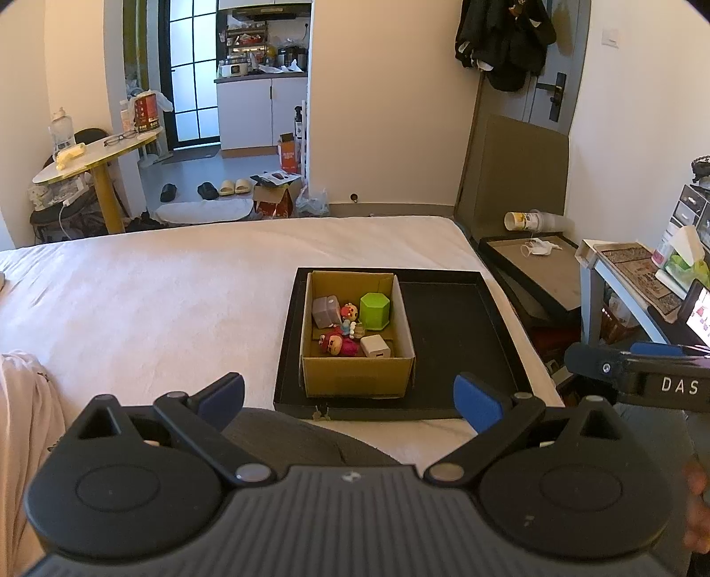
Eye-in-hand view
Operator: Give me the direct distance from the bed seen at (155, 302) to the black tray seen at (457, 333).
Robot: 0.642 m.
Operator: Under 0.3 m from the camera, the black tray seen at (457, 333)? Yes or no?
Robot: No.
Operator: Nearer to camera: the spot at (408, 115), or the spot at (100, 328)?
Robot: The spot at (100, 328).
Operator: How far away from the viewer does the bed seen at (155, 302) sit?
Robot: 0.642 m.
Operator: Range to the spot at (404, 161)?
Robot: 1.776 m.
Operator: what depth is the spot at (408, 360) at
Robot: 0.433 m.
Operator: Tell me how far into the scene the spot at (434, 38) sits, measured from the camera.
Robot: 1.290 m.
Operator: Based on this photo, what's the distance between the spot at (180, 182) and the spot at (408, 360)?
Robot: 2.560 m.
